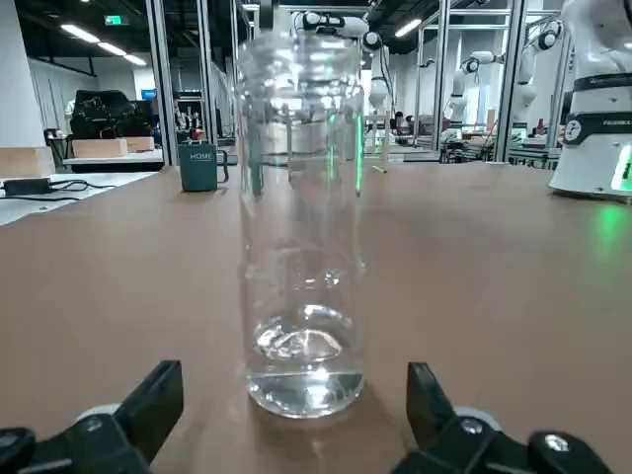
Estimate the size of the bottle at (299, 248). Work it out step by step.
Actual size: about 16.1 cm
Opposite edges: (299, 37), (300, 417)
Size in the image = sqrt((300 - 299)^2 + (417 - 37)^2) = 380 px
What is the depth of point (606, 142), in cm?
66.0
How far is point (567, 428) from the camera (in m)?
0.17
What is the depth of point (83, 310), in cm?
29.0
